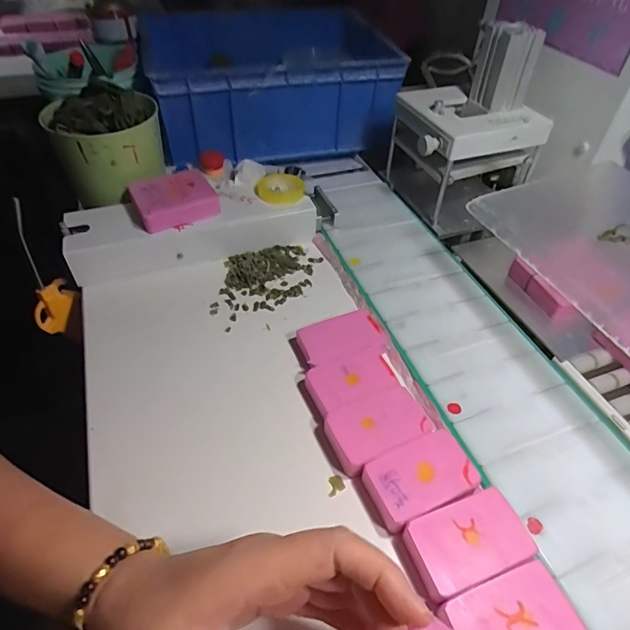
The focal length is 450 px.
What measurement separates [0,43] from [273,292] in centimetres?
87.6

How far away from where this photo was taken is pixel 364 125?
655 millimetres

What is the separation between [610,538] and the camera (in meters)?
0.293

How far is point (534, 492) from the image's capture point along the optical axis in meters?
0.313

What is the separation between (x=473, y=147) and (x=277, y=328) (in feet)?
0.924

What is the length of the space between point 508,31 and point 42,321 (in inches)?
22.24

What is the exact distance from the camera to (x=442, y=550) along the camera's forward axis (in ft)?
0.902

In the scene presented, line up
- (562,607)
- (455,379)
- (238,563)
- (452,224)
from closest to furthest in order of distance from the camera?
1. (238,563)
2. (562,607)
3. (455,379)
4. (452,224)

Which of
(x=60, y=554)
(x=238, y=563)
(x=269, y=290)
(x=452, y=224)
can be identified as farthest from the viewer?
(x=452, y=224)

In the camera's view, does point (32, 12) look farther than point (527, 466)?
Yes

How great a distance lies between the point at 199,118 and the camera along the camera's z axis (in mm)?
601

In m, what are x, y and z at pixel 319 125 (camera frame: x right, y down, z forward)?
(0.006, -0.269, 0.642)

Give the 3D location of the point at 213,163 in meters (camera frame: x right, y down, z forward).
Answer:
(-0.122, -0.182, 0.544)

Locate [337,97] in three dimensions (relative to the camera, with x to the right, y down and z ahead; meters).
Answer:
(0.030, -0.293, 0.611)

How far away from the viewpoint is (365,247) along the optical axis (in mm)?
503

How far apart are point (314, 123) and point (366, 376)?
0.423 m

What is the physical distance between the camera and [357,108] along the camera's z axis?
2.069ft

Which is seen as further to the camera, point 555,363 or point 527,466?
point 555,363

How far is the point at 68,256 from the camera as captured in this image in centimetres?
44.0

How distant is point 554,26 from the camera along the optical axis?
49.7 centimetres

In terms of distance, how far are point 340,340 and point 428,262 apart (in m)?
0.156

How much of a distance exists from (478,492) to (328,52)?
2.320ft

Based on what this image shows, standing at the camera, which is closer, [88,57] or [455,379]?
[455,379]
